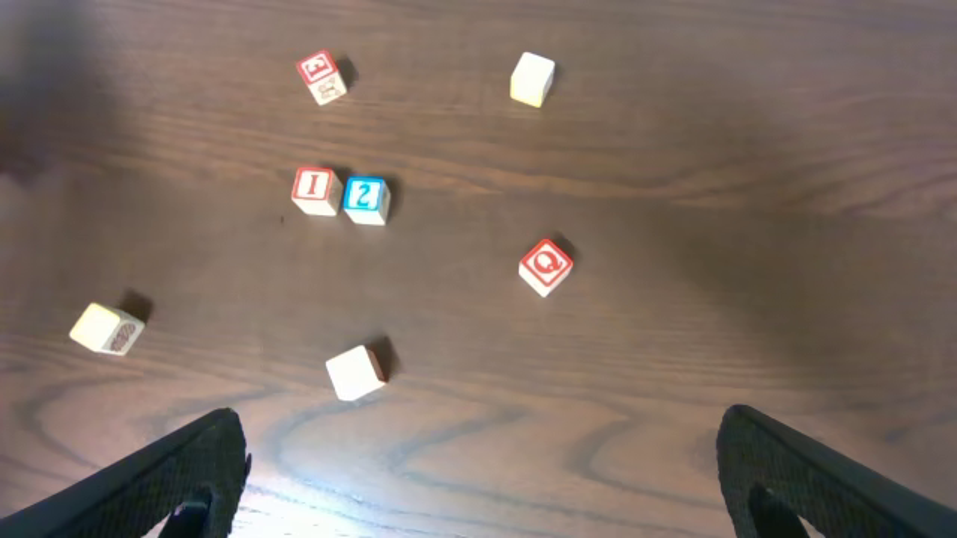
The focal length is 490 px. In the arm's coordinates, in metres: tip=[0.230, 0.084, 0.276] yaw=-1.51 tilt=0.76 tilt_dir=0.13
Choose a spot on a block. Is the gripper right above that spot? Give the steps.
Block: at (546, 263)
Spot straight below the gripper: (500, 435)
Gap right in the picture: about 0.037 m
Gap up in the picture: about 0.126 m
Picture right, in the arm's axes = (cos(yaw), sin(yaw)) = (cos(-1.51), sin(-1.51)) = (0.061, -0.998)
Picture up, in the arm's axes = (-sin(yaw), cos(yaw)) = (0.998, 0.061)
Move = gap right * picture right + gap up * picture up = 0.037 * (0.061, -0.998) + 0.126 * (0.998, 0.061) = (0.128, -0.029) m
Target = tip + move = (0.230, 0.084) + (0.128, -0.029) = (0.358, 0.055) m
Distance to move = sqrt(0.128^2 + (-0.029)^2) = 0.131 m
Lined up (within 0.02 m)? 0.131 >= 0.02, so no
